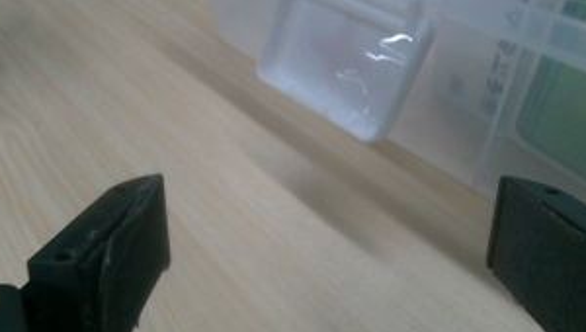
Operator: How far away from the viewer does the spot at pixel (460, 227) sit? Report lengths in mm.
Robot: approx. 190 mm
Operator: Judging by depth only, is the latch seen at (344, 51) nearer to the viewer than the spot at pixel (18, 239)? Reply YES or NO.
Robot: YES
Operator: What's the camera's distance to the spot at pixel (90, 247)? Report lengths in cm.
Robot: approx. 6.7 cm
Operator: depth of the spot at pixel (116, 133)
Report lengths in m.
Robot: approx. 0.259 m
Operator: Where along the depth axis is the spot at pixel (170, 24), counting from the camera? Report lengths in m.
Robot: approx. 0.315 m
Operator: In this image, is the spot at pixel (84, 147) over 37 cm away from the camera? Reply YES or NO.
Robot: NO
